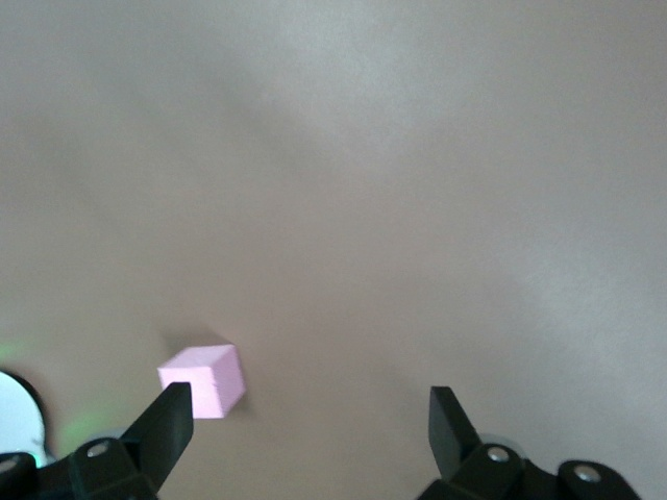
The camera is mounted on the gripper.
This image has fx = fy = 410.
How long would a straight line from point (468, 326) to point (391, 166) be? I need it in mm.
184 millimetres
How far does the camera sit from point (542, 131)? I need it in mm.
375 millimetres
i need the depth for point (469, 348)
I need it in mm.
424 millimetres
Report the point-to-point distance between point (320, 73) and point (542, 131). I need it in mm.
222 millimetres
